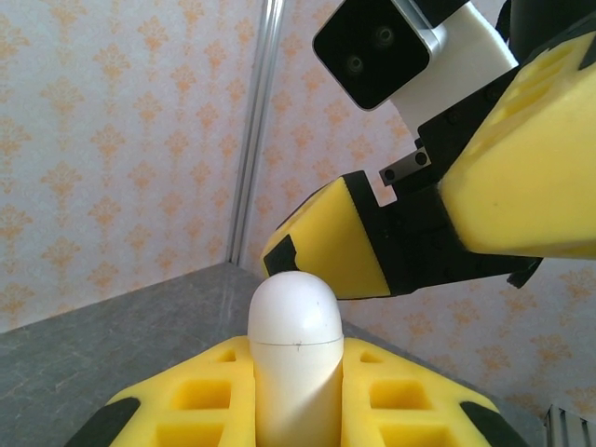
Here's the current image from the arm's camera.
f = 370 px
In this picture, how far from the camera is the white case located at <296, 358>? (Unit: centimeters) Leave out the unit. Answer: 7.2
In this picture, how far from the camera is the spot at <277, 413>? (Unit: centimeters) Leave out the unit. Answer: 7.0
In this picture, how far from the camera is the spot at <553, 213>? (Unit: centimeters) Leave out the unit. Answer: 6.4
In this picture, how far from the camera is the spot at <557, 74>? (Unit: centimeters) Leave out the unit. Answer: 7.7
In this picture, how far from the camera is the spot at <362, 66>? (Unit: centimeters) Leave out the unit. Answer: 15.6
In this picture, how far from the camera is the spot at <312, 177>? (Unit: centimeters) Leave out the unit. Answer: 82.1
